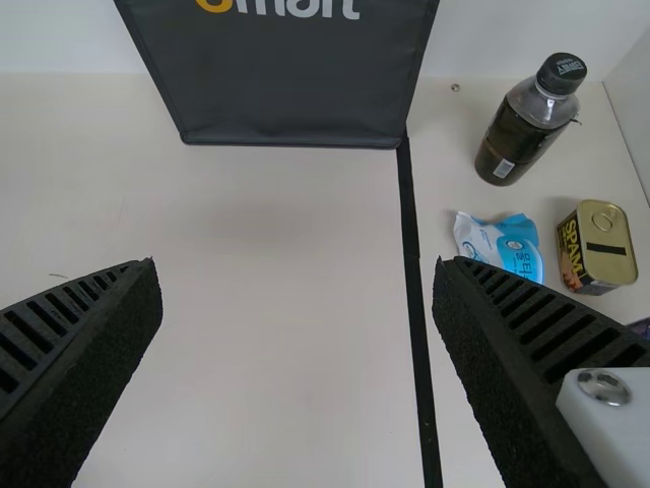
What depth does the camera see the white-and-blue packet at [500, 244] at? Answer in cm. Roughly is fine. 43 centimetres
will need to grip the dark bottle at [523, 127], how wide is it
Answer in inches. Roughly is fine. 3 inches
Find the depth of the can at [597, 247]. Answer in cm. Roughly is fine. 44 centimetres
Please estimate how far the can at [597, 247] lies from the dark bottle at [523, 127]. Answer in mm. 158 millimetres
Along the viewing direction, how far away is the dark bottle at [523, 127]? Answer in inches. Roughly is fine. 17 inches
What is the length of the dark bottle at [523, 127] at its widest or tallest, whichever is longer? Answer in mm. 169 millimetres
